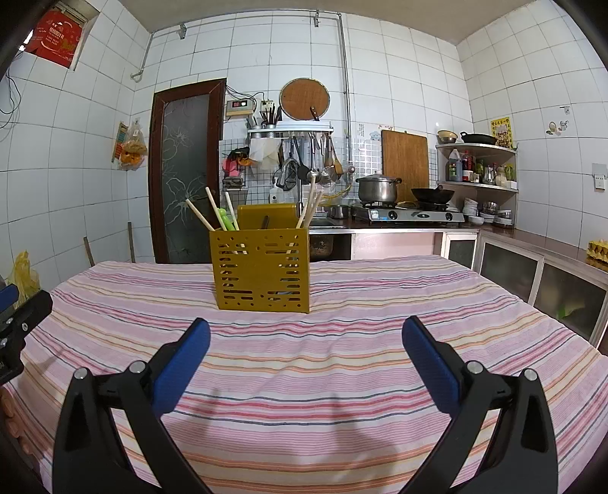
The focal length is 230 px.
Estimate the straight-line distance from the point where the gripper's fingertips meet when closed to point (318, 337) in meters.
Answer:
0.170

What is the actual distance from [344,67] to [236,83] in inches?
33.92

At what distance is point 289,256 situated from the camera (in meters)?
0.338

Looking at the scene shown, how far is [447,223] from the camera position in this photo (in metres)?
1.283

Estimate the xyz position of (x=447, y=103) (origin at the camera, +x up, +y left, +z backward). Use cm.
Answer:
(136.1, -132.3, -156.4)

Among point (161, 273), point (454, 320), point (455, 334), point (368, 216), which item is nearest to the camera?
point (455, 334)

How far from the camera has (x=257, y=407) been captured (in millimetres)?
172

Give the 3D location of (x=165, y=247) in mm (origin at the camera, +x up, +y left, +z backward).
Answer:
(18, 1141, -1670)

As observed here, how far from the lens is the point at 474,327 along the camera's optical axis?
0.831ft

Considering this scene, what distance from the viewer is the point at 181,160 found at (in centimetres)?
153.0

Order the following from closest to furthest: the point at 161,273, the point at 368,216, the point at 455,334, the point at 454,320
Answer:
the point at 455,334
the point at 454,320
the point at 161,273
the point at 368,216

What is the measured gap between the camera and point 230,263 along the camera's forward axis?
34.4 centimetres

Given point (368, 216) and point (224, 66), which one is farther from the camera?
point (224, 66)

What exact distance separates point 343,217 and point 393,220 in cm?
41.9

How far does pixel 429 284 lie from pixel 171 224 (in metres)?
1.809

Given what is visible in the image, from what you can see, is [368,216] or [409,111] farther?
[409,111]

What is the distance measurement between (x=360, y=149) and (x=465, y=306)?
60.95 inches

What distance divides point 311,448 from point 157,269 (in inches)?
22.18

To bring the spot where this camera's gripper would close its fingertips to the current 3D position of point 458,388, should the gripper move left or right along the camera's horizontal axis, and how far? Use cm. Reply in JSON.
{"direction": "right", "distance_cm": 4.7}

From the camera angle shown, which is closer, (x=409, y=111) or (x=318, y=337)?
(x=318, y=337)

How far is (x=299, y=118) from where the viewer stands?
150.7 centimetres

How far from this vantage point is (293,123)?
149.3cm

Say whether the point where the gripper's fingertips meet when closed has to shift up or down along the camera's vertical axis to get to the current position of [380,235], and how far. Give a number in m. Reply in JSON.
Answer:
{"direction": "up", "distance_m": 0.113}

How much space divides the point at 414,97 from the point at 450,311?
2.004 meters

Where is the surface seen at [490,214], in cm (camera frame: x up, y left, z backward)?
(28.8, -153.4, -147.1)

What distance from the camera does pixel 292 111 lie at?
1489mm

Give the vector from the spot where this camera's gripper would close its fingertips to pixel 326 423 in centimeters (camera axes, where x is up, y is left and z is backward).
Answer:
(-10.7, -1.6, -2.4)
